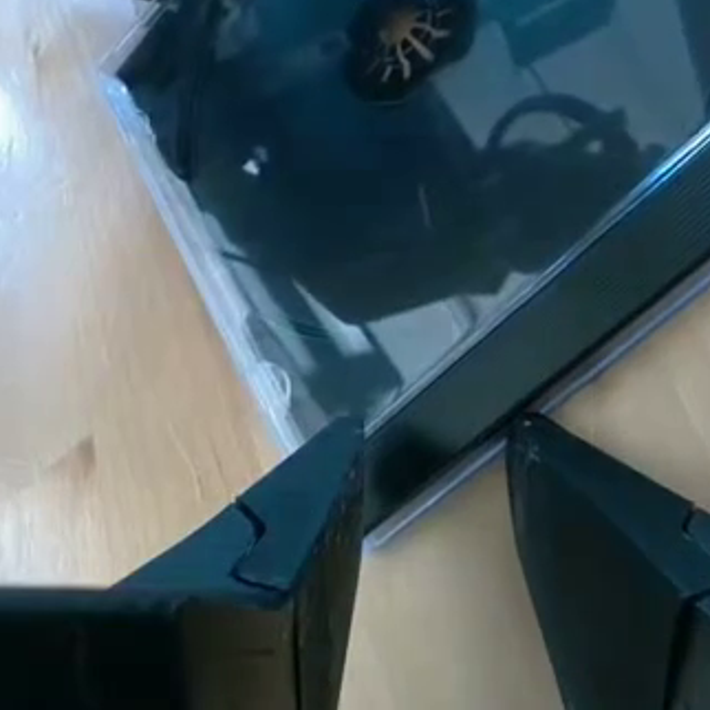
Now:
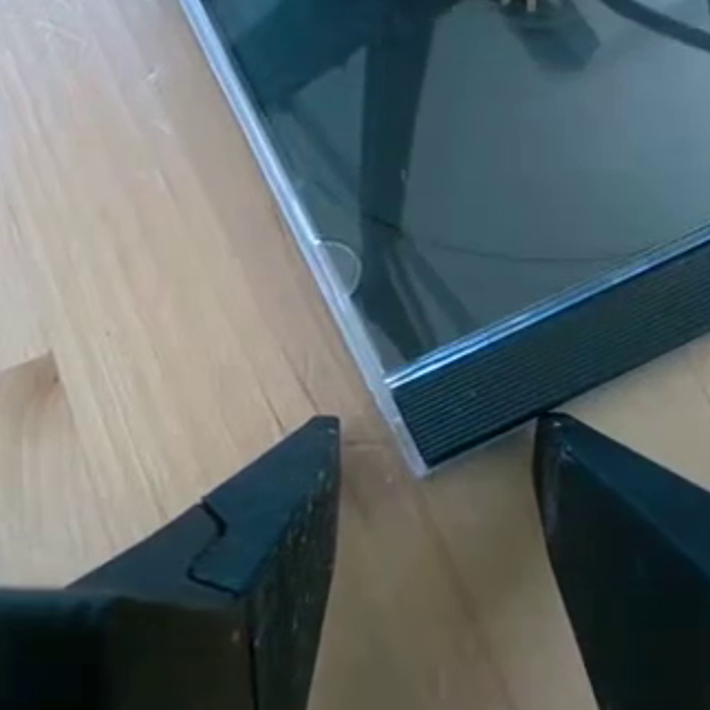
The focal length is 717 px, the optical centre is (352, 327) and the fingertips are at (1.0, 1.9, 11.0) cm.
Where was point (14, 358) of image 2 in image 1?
[73, 439]
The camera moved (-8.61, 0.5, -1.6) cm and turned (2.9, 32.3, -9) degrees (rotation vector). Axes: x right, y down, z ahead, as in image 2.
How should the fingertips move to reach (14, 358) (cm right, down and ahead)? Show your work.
Same point in image 1: (73, 439)
Lens distortion: small
Without the rotation = (73, 439) rotated by (-2.9, -32.3, 9) degrees = (-659, 437)
Disparity in x = -659 − 14 = -673 px
Pixels from centre = -659 − 352 = -1011 px
Depth = (focal length × move right − pixels from centre × move ahead) / disparity = (717 × (-8.61) − (-1011) × (-1.6)) / (-673) = (-6173.37 − 1617.6) / (-673) = -7790.97 / (-673) = 11.6 cm
Right of the camera = (x − centre x) × depth / focal length = (14 − 352) × 11.6 / 717 = -5.5 cm
Down from the camera = (y − centre y) × depth / focal length = (358 − 327) × 11.6 / 717 = 0.5 cm
Offset = (right, down, depth) − fingertips = (-5.5, 0.5, 11.6) − (1.0, 1.9, 11.0) = (-6.5, -1.4, 0.6) cm
Would the fingertips close on that exact spot? no
